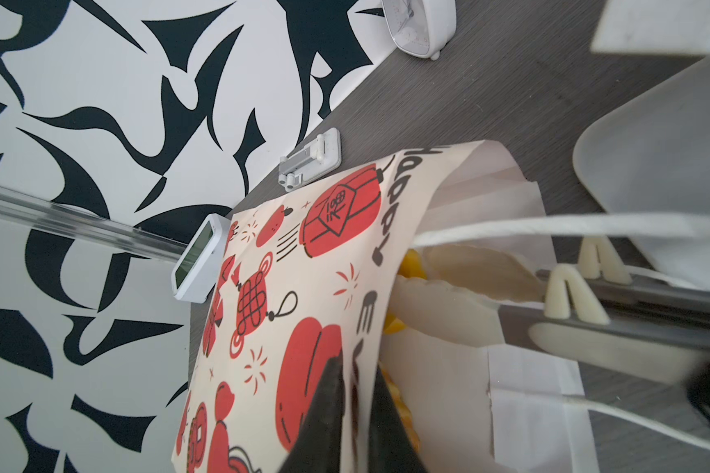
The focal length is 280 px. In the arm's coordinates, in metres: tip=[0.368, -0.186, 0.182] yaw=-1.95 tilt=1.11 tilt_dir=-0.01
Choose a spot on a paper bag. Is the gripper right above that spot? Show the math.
Paper bag: at (286, 301)
Going straight down, the gripper lands at: (473, 380)
Gap right in the picture ≈ -0.055 m
Gap up in the picture ≈ 0.036 m
Picture right, in the arm's axes = (cos(yaw), sin(yaw)) = (cos(-1.95), sin(-1.95)) = (-0.370, -0.929)
Picture up, in the arm's axes = (-sin(yaw), cos(yaw)) = (0.929, -0.370)
Move = gap right · picture right + gap up · picture up = -0.055 · (-0.370, -0.929) + 0.036 · (0.929, -0.370) = (0.054, 0.038) m
Target = tip + move = (0.368, -0.186) + (0.054, 0.038) = (0.422, -0.148) m
Distance to move = √(0.054² + 0.038²) = 0.066 m
Lined up (within 0.02 m)? 0.066 ≥ 0.02, so no
